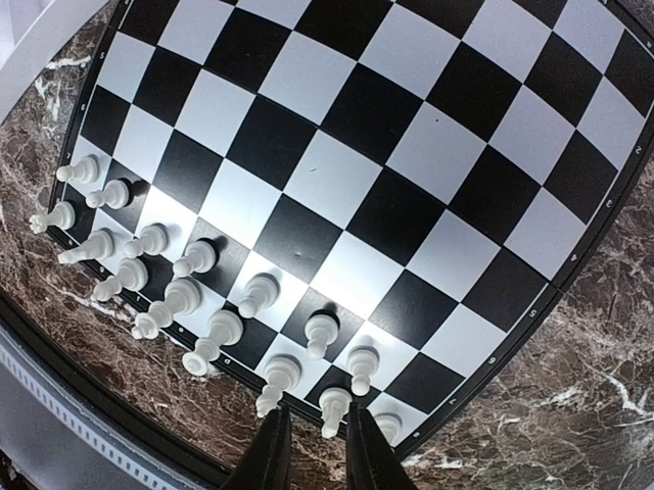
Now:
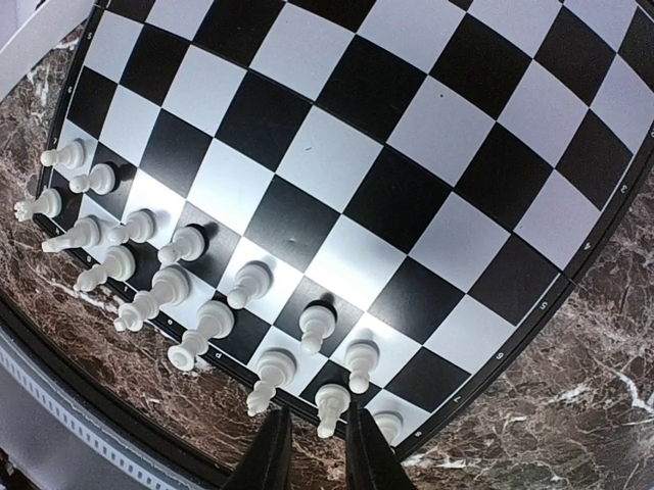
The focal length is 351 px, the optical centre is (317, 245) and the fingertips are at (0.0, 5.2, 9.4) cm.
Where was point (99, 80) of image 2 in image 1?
[112, 100]
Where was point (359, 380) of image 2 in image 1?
[360, 383]
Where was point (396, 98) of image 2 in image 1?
[395, 123]
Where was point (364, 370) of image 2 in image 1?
[365, 374]
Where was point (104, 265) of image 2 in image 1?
[119, 277]
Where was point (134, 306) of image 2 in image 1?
[150, 316]
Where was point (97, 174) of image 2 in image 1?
[112, 189]
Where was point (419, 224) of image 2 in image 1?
[416, 239]
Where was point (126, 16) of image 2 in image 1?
[138, 38]
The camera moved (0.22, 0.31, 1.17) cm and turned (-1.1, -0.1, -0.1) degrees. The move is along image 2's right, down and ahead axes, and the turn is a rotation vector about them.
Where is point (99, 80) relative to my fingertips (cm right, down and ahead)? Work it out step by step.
Same point in image 1: (112, 100)
Lens distortion: too large to triangulate
Depth: about 14.1 cm
Right of the camera: about -11.1 cm
Down from the camera: about -8.4 cm
From the fingertips = (right, down, depth) - fingertips = (-11.1, -8.4, 14.1) - (0.0, 5.2, 9.4) = (-11.1, -13.6, 4.7) cm
Between the fingers? no
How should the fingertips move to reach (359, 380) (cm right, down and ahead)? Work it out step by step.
Same point in image 1: (360, 383)
Lens distortion: small
Without the rotation = (360, 383) rotated by (1.1, 0.1, 0.1) degrees = (360, 375)
Disparity in y = 375 - 380 = -5 px, too small to triangulate
Depth: about 14.6 cm
Right of the camera: about 1.8 cm
Down from the camera: about 5.9 cm
From the fingertips = (right, down, depth) - fingertips = (1.8, 5.9, 14.6) - (0.0, 5.2, 9.4) = (1.8, 0.7, 5.2) cm
Between the fingers? no
